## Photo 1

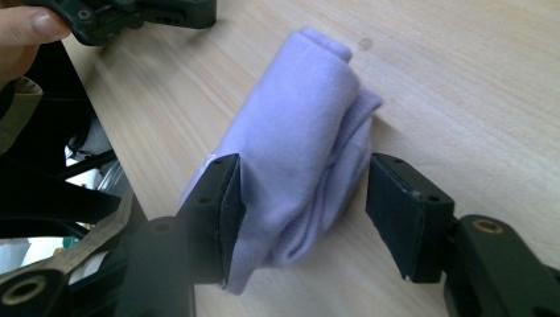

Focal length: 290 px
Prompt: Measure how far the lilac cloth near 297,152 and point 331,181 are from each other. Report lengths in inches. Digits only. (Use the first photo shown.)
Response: 0.7

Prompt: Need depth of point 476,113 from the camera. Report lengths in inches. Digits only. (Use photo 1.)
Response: 3.9

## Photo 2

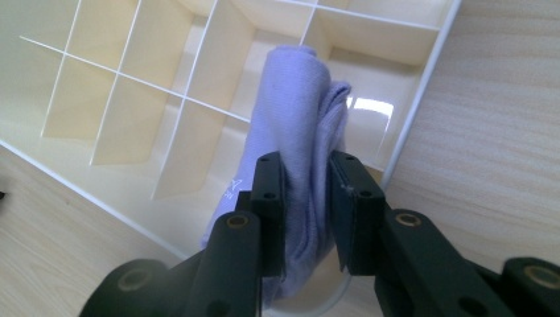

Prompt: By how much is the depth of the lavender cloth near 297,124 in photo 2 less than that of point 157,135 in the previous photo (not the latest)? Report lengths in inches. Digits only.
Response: 3.8

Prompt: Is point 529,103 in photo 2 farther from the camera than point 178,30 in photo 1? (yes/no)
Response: no

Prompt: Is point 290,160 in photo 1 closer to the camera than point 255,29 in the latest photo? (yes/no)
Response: yes

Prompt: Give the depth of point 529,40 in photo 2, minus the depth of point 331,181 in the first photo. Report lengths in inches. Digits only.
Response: 1.9

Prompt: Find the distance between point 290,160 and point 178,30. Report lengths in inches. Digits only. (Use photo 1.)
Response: 5.9

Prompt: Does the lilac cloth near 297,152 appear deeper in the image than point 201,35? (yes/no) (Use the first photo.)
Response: no

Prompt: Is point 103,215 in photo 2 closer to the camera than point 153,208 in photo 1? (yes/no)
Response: no

